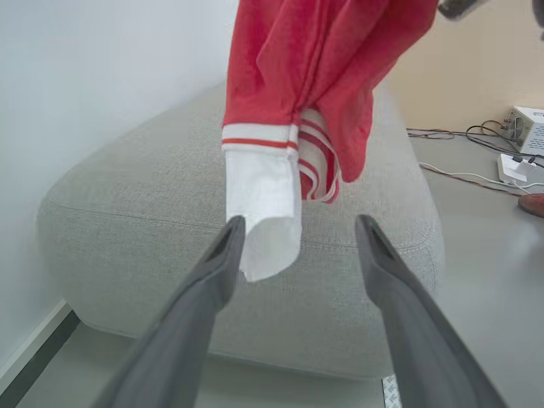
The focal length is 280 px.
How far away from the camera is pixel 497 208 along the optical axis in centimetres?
83.0

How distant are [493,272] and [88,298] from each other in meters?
0.842

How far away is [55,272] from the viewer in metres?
0.389

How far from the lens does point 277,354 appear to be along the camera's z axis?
365 millimetres

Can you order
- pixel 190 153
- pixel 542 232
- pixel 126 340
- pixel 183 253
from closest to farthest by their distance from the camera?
pixel 183 253, pixel 190 153, pixel 126 340, pixel 542 232

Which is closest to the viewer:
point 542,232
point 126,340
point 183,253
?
point 183,253

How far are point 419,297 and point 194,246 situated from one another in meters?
0.285

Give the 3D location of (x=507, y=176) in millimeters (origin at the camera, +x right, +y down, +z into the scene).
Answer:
(869, -104, 938)

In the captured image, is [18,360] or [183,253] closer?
[183,253]

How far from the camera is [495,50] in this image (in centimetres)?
108.7

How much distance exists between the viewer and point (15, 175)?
0.440 m

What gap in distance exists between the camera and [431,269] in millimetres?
301

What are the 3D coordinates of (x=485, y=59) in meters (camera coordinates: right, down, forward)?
(0.921, -0.628, 1.114)

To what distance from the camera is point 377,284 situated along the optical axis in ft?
0.294

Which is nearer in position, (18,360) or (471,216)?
(18,360)

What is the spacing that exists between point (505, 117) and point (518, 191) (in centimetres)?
55.1

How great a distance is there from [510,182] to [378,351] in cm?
97.9

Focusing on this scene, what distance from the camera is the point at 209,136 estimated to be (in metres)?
0.456

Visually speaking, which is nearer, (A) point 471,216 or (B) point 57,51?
(B) point 57,51

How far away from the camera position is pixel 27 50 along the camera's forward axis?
0.439 meters

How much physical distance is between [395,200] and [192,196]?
0.252 m

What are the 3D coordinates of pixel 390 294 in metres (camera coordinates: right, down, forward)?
(0.037, 0.028, 0.082)

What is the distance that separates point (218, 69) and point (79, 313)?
0.908 metres
